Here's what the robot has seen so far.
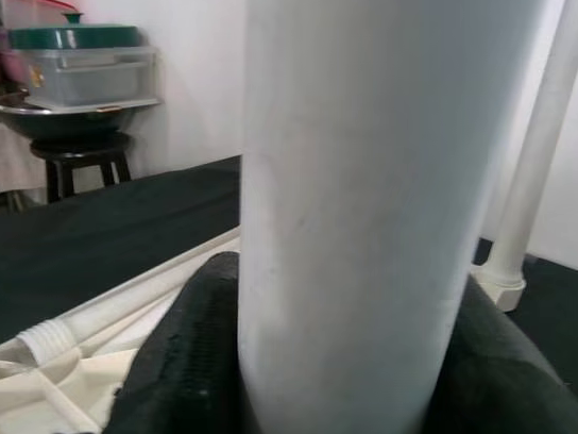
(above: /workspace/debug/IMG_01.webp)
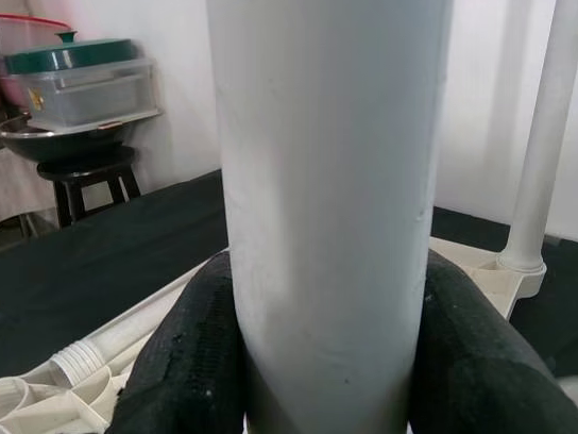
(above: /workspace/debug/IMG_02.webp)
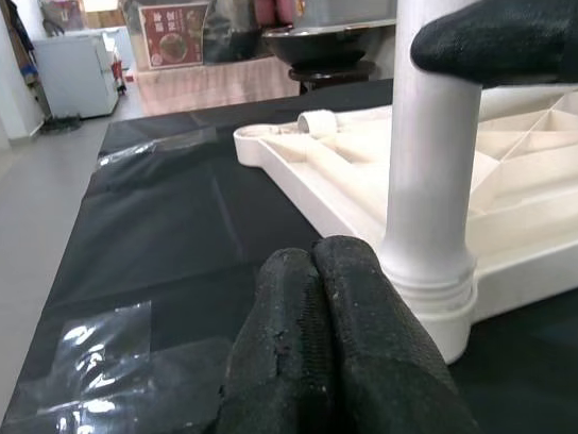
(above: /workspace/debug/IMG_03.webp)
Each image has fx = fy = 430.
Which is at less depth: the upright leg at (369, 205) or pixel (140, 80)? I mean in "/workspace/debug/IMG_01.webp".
The upright leg at (369, 205) sits closer.
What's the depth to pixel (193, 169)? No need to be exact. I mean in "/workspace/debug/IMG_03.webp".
Roughly 0.50 m.
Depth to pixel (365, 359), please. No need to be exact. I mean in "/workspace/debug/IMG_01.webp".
Close to 0.06 m.
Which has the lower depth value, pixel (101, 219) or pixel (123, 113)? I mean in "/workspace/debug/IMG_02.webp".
Pixel (101, 219) sits closer.
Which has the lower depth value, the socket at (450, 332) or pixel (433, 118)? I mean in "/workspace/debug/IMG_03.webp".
Pixel (433, 118) sits closer.
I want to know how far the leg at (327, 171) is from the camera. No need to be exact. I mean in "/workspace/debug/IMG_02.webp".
0.05 m or so.
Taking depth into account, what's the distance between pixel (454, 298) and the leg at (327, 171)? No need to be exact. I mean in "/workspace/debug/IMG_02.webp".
Roughly 0.03 m.
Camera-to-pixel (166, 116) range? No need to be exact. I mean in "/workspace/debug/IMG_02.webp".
I'd say 1.11 m.
